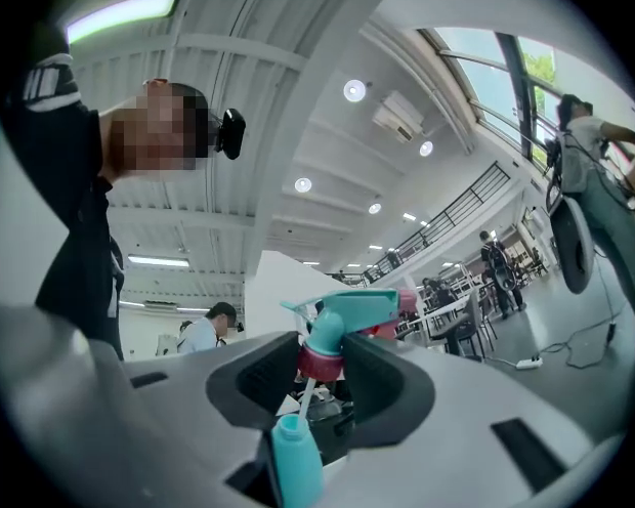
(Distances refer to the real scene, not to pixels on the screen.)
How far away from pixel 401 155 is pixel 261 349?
5.995m

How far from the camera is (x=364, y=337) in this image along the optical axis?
0.088m

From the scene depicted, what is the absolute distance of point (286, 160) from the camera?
135.1 cm

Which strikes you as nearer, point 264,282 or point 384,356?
point 384,356

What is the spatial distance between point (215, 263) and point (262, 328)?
66.34 inches

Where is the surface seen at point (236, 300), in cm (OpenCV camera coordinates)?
(-256.4, 145.7, 443.1)

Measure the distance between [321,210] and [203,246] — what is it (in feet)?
13.758

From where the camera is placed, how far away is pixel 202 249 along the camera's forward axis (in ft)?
8.139

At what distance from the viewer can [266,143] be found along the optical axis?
1.349m

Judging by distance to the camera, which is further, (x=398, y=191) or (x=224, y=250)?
(x=398, y=191)

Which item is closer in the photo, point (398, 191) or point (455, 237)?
point (455, 237)

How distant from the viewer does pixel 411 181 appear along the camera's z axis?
491.1 centimetres

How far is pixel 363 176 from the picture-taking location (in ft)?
15.950

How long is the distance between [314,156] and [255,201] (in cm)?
307.5

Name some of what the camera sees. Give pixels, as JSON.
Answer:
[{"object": "thin white dip tube", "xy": [307, 396]}]

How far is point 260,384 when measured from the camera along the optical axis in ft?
0.196

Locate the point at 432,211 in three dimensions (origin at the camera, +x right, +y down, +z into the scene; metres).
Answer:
(3.920, -1.470, 4.445)

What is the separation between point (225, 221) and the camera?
1.930m
